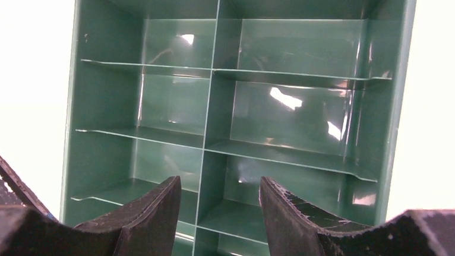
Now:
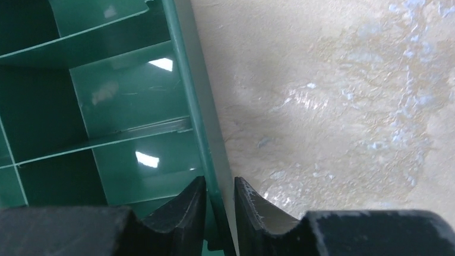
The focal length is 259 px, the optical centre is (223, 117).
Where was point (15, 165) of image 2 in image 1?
[212, 69]
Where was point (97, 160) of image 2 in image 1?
[236, 95]
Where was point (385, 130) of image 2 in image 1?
out of view
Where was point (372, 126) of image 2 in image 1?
out of view
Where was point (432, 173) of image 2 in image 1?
out of view
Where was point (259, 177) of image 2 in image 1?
hidden
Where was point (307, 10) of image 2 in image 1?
out of view
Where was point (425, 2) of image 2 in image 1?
out of view
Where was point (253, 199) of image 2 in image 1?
on the gripper
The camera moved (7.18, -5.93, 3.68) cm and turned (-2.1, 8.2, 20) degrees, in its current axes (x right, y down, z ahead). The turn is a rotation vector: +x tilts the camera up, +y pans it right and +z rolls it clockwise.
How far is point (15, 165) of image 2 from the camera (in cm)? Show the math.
Match in image 1: (212, 69)
Lens distortion: small
Without the rotation = (212, 69) rotated by (2.1, -8.2, -20) degrees = (157, 72)
Parallax in x = 157 − 15 = 142 px
Pixels from centre = 157 − 223 = -66 px
Depth = (focal length × move right − pixels from centre × move ahead) / parallax = (259 × 7.18 − (-66) × 3.68) / 142 = (1859.62 − (-242.88)) / 142 = 2102.5 / 142 = 14.8 cm
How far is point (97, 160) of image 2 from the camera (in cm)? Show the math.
Match in image 1: (236, 95)
Lens distortion: small
Without the rotation = (236, 95) rotated by (2.1, -8.2, -20) degrees = (190, 89)
Parallax in x = 190 − 97 = 93 px
Pixels from centre = 190 − 223 = -33 px
Depth = (focal length × move right − pixels from centre × move ahead) / parallax = (259 × 7.18 − (-33) × 3.68) / 93 = (1859.62 − (-121.44)) / 93 = 1981.06 / 93 = 21.3 cm
